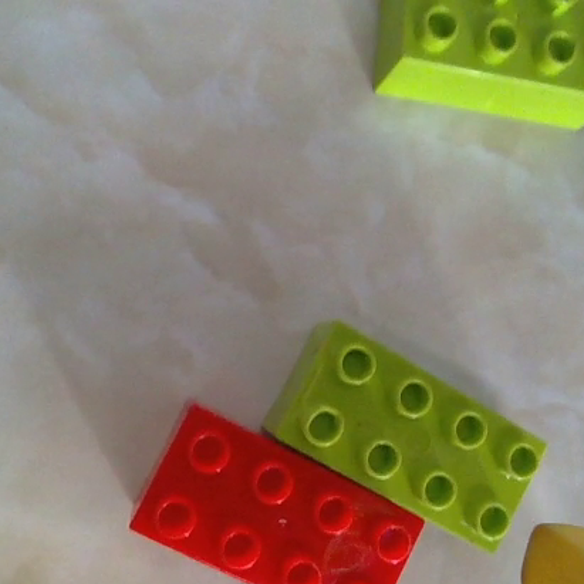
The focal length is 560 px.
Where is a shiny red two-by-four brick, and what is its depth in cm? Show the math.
Position in the image: (235, 500)
Opposite edges: (160, 465), (396, 577)
Apparent size = sqrt((396 - 160)^2 + (577 - 465)^2) = 261 px
Actual size ≈ 6.1 cm
Depth = focal length * actual size / apparent size = 560 * 6.1 / 261 = 13.1 cm
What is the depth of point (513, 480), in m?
0.138
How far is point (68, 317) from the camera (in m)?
0.141
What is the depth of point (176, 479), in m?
0.125
